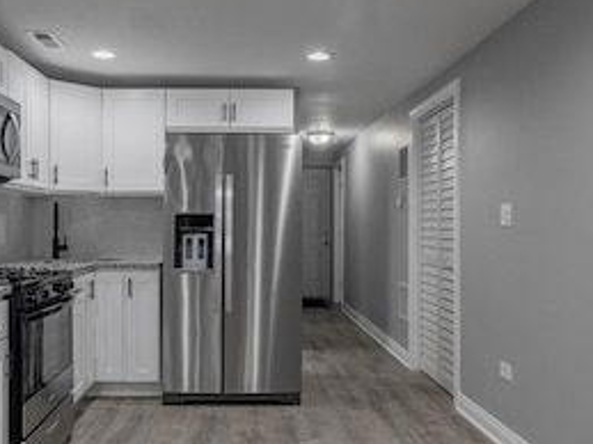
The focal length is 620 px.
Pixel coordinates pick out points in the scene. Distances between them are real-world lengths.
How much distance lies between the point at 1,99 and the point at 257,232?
1841 mm

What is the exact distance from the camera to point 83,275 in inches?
161

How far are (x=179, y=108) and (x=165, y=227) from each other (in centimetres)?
99

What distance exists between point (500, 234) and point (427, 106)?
1624mm

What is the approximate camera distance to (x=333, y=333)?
284 inches

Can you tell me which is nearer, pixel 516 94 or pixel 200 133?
pixel 516 94

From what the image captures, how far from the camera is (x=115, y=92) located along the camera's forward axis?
4.57m

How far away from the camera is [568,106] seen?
296 centimetres

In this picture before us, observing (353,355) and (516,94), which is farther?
(353,355)

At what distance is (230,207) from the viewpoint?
4.26m

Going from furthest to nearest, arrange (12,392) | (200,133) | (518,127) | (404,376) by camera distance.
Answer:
(404,376)
(200,133)
(518,127)
(12,392)

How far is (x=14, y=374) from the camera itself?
8.66 feet

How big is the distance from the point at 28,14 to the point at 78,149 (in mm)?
1346

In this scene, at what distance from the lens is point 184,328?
166 inches

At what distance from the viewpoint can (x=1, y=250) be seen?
4051 millimetres

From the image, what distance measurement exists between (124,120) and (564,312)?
3242 mm

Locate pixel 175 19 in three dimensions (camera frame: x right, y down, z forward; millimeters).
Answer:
(-668, -1088, 3304)

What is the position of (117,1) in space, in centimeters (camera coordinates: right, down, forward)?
(-91, -110, 305)

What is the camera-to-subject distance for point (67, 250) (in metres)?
4.82

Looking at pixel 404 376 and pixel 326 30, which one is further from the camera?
pixel 404 376

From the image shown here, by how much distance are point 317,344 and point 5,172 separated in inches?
161

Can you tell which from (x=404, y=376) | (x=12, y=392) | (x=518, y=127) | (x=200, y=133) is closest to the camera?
(x=12, y=392)

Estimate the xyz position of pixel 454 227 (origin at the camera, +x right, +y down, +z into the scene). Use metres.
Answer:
(1.08, 0.04, 4.43)
